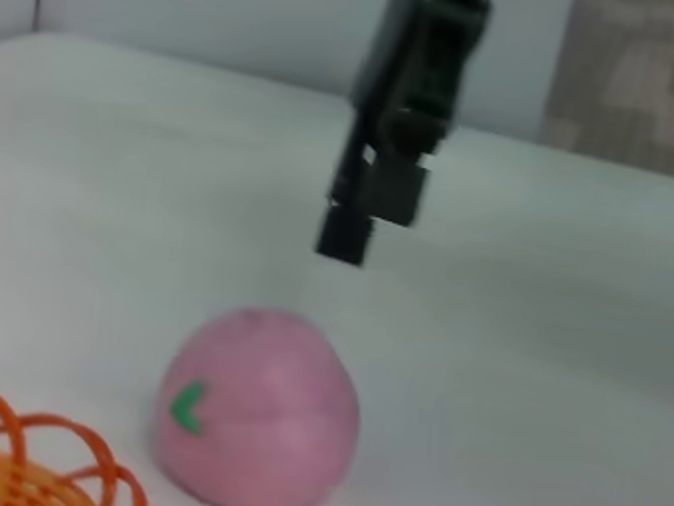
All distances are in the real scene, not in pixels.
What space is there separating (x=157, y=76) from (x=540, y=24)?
0.888 feet

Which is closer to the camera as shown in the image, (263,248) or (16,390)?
(16,390)

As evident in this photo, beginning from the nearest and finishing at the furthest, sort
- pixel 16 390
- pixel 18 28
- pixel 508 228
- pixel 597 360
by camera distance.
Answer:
1. pixel 16 390
2. pixel 597 360
3. pixel 508 228
4. pixel 18 28

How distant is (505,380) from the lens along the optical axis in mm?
490

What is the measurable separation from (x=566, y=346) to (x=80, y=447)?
229 mm

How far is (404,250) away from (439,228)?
4.6 cm

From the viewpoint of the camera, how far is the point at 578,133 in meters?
2.71

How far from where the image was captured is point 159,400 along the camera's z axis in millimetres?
381

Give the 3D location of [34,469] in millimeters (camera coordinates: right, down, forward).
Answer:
(-80, 57, 320)

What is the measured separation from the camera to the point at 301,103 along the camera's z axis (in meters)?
0.84

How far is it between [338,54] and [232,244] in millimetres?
333

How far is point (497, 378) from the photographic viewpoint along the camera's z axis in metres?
0.49

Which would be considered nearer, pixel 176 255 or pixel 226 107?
pixel 176 255

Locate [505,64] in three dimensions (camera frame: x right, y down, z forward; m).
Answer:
(0.119, -0.134, 0.852)

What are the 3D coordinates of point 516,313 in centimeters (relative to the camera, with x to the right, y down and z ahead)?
(8.2, 2.8, 55.4)

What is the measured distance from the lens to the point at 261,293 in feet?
1.74

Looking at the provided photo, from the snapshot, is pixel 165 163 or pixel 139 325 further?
pixel 165 163

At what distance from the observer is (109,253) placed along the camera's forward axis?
21.33 inches

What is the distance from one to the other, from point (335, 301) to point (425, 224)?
0.13 meters

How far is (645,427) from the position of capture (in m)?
0.47

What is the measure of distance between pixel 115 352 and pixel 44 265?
0.267 feet

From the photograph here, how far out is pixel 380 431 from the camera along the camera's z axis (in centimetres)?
43.5

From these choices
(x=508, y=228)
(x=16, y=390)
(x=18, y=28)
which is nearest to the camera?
(x=16, y=390)
